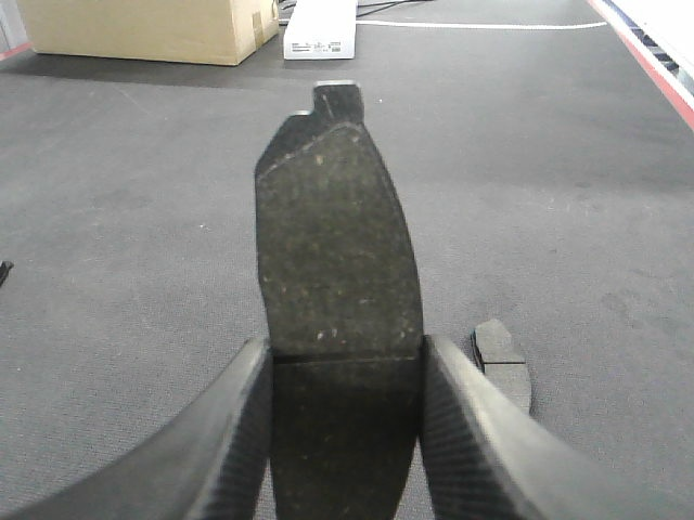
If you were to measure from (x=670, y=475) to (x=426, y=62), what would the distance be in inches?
34.40

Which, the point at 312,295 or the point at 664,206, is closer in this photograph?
the point at 312,295

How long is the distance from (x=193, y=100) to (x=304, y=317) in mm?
878

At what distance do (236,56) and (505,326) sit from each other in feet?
2.639

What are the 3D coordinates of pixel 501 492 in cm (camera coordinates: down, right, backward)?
(3.3, 2.0, -7.1)

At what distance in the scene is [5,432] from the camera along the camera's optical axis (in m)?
0.391

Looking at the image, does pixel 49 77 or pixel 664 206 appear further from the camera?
pixel 49 77

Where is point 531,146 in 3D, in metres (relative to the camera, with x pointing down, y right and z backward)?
(-0.134, 0.260, -0.751)

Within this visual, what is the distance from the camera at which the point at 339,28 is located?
1083 millimetres

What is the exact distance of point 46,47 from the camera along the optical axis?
1.118 meters

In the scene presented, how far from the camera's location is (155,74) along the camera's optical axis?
1.025 metres

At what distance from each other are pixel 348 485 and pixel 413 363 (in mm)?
34

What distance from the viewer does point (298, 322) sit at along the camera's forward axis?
119 millimetres

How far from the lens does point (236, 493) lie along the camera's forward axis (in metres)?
0.084

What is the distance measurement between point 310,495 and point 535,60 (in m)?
1.084

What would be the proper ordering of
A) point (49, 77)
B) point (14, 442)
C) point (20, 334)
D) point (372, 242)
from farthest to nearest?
point (49, 77), point (20, 334), point (14, 442), point (372, 242)

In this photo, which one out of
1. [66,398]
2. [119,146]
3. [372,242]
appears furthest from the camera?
[119,146]

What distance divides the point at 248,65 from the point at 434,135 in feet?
1.521

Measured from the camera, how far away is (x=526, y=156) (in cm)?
72.7

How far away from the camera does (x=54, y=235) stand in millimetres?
592

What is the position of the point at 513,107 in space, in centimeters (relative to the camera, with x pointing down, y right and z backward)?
(-21.7, 26.9, -86.3)

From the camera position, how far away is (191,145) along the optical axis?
773mm

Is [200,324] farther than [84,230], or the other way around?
[84,230]
